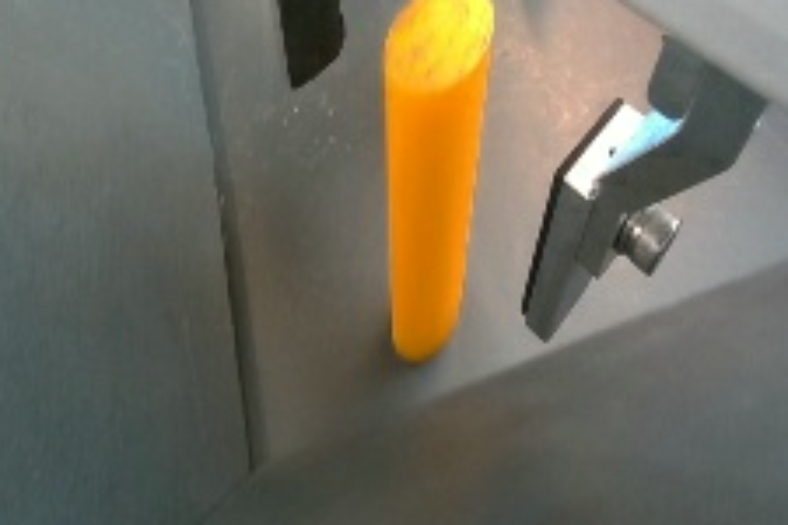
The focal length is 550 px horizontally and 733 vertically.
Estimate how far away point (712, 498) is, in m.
0.107
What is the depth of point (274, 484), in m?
0.173
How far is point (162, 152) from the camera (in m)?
0.219
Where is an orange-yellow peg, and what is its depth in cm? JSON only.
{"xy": [439, 47], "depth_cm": 13.0}
